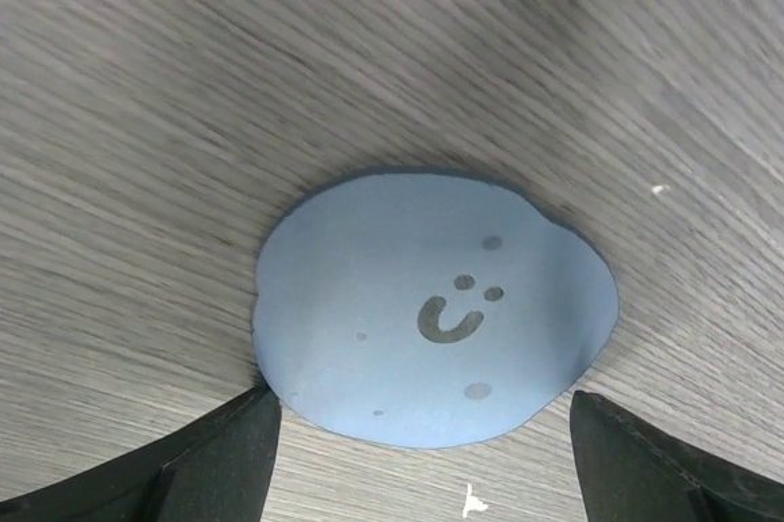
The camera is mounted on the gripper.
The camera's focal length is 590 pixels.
Measured left/right from the fingertips, the blue coaster at [436, 311] sits 4 mm right.
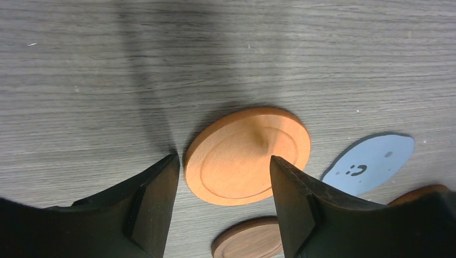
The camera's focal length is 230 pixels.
Measured left/right from the fingertips, the blue coaster at [374, 158] sits 130 mm right.
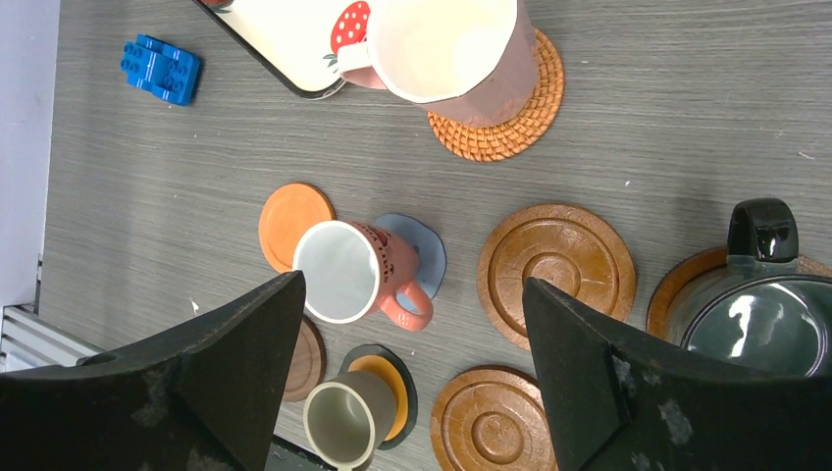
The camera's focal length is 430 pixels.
Measured left/right from the fingertips, the blue coaster at [429, 280] sits 11 mm right.
